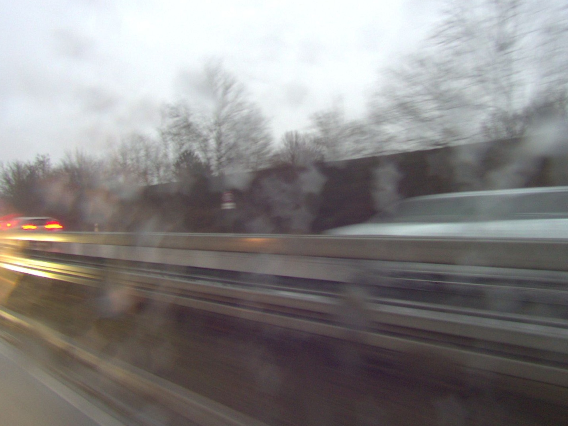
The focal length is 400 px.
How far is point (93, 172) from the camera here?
53.2 m

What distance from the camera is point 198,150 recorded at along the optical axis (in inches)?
1469

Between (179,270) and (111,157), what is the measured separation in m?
41.0

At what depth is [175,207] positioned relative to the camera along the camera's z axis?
115 ft

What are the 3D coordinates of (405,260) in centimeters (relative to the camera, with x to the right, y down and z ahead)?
(96, 37, 312)

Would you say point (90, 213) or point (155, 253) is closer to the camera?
point (155, 253)

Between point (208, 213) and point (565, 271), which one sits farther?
point (208, 213)

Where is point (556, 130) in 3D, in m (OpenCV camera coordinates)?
(13.76, -4.07, 20.02)

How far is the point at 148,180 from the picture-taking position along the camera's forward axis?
43.9m

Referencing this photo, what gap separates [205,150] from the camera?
3615cm

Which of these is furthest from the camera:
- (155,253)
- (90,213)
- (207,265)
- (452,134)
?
(90,213)

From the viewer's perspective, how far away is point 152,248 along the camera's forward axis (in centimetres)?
523

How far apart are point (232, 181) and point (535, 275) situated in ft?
116

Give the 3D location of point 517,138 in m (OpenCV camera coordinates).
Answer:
(12.14, -3.76, 20.62)

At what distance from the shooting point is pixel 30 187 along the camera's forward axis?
71.3 m

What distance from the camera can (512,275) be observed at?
2.66m

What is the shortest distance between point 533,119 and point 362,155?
926 centimetres

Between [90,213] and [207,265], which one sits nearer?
[207,265]

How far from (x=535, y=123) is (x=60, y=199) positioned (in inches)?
2212

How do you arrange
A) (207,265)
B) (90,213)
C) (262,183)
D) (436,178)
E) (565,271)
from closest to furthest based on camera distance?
(565,271) < (207,265) < (436,178) < (262,183) < (90,213)

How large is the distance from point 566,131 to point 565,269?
21.5 metres

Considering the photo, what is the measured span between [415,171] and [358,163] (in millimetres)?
7323

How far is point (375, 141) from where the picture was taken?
2478 centimetres
